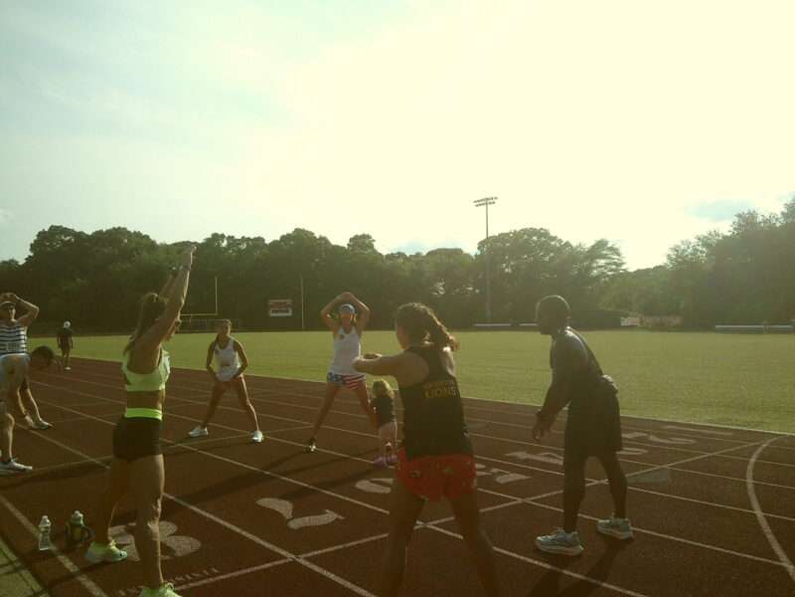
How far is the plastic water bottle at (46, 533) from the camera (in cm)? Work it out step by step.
Opposite edges: (45, 514), (45, 551)
Real size ≈ 29.2 cm
Size in pixels = 551 - 514 = 37 px
Focal length ≈ 660 px
Distance = focal length * real size / size in pixels = 660 * 29.2 / 37 = 520.9 cm
